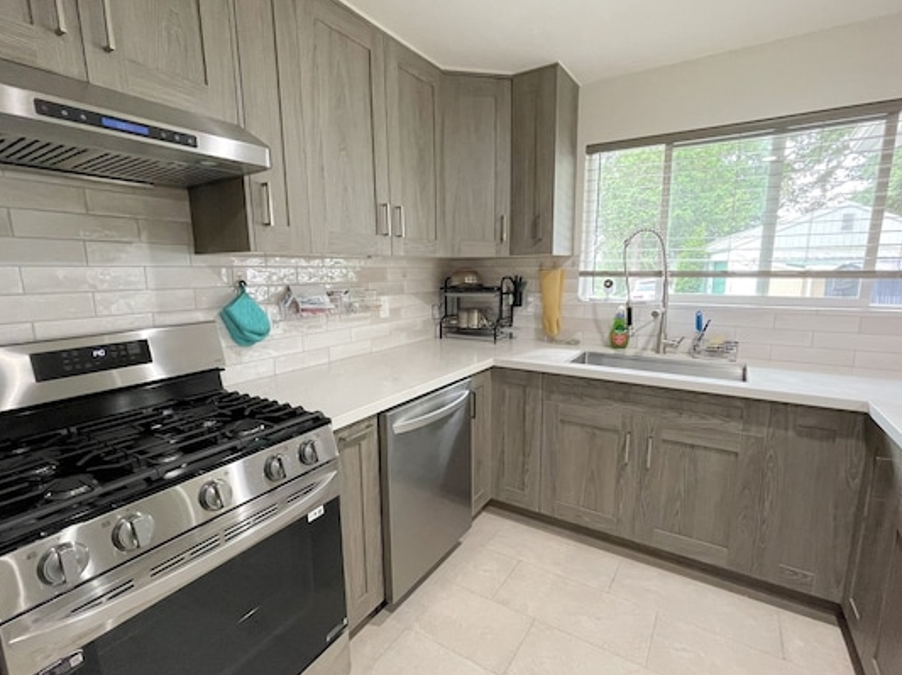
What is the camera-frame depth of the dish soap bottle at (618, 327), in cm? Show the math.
Opposite edges: (618, 308), (618, 349)
True span across the line of sight ≈ 21.5 cm
Apparent span = 349 − 308 = 41 px
Focal length ≈ 450 px
Distance from the camera = focal length × true span ÷ apparent span = 450 × 21.5 ÷ 41 = 236.0 cm
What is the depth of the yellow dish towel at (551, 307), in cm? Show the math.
Opposite edges: (551, 267), (551, 339)
True span across the line of sight ≈ 40.6 cm
Apparent span = 339 − 267 = 72 px
Distance from the camera = focal length × true span ÷ apparent span = 450 × 40.6 ÷ 72 = 253.8 cm
